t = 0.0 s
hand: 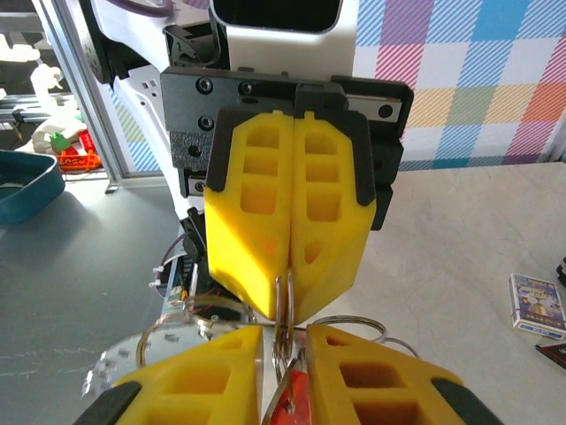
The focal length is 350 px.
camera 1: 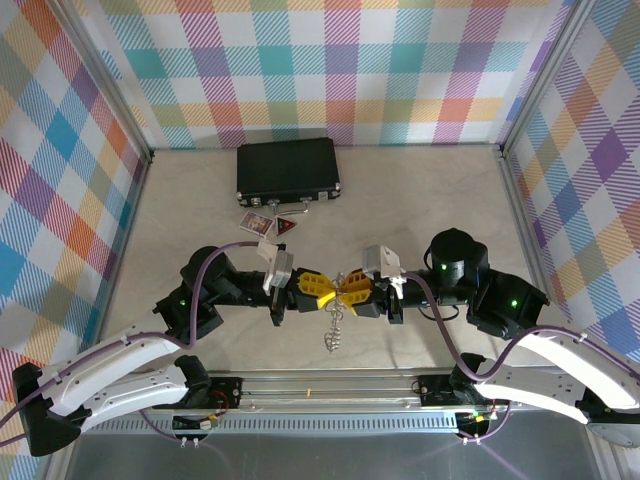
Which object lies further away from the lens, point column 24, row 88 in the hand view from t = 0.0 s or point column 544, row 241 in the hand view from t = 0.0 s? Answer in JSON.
{"result": "point column 24, row 88 in the hand view from t = 0.0 s"}
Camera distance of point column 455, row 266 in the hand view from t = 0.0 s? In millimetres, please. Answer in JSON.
{"result_mm": 563}
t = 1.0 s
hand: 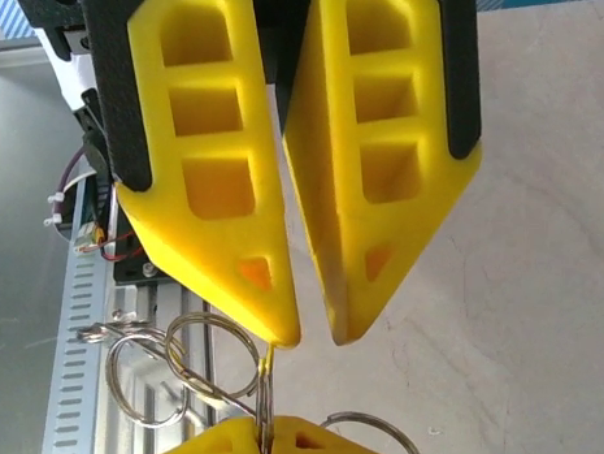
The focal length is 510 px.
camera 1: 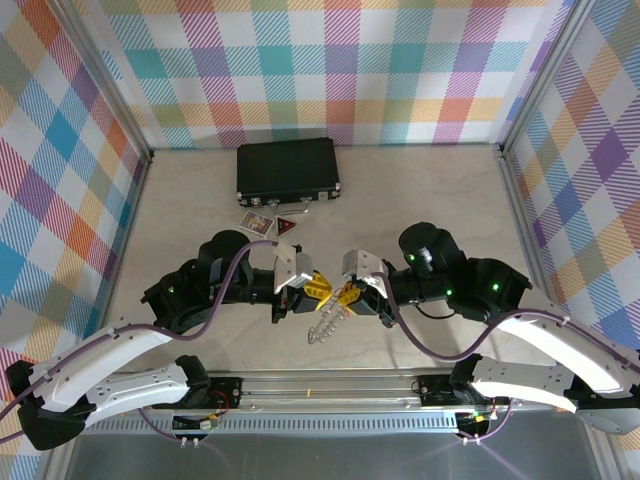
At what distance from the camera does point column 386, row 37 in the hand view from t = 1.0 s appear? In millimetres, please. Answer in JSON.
{"result_mm": 91}
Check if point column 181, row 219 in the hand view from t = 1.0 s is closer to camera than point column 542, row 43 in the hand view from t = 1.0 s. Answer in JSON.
{"result": true}
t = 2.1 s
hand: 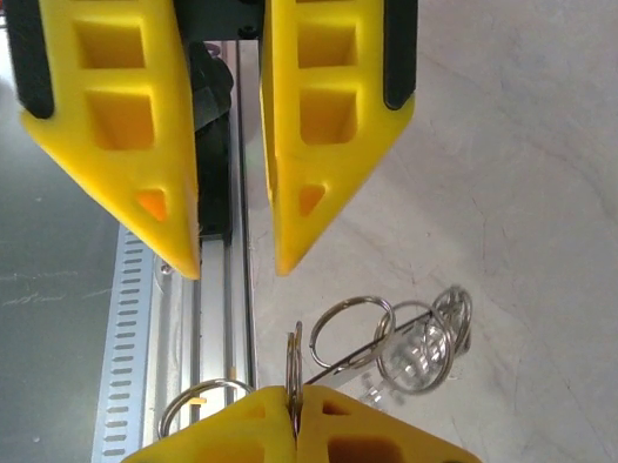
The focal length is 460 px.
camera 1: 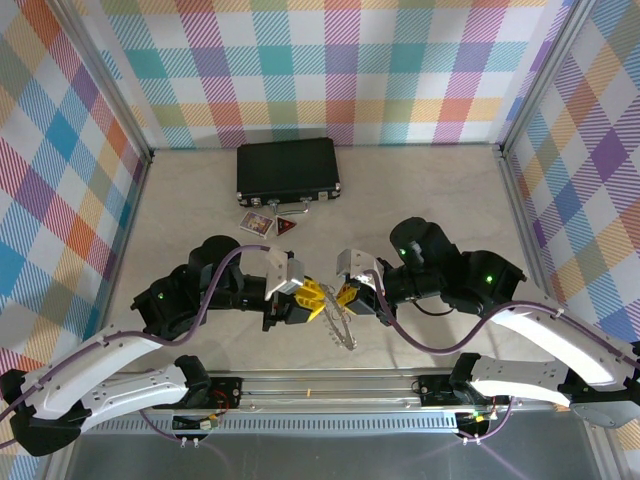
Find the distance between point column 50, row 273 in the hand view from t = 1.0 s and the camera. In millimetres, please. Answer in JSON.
{"result_mm": 463}
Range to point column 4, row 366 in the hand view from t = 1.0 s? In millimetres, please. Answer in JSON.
{"result_mm": 408}
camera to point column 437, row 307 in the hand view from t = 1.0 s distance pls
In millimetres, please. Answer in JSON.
{"result_mm": 447}
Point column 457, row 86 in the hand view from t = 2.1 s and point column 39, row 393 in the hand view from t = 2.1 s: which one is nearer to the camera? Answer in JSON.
{"result": "point column 39, row 393 in the hand view from t = 2.1 s"}
